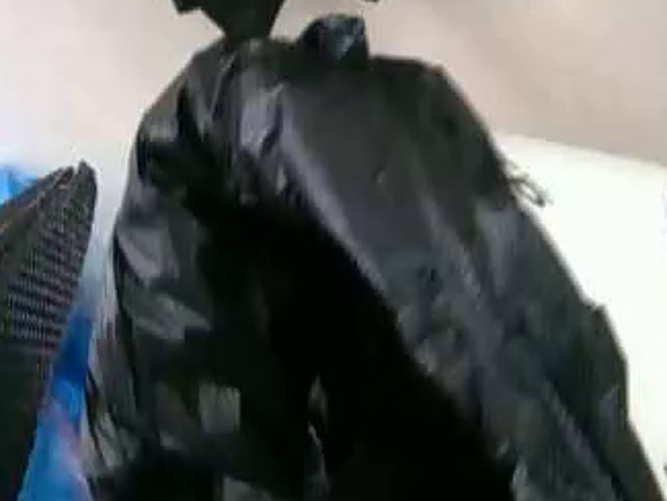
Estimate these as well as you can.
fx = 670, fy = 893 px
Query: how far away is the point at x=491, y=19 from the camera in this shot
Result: approximately 47 centimeters
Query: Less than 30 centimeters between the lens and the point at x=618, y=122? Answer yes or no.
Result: no
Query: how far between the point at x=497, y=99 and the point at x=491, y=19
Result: approximately 6 centimeters
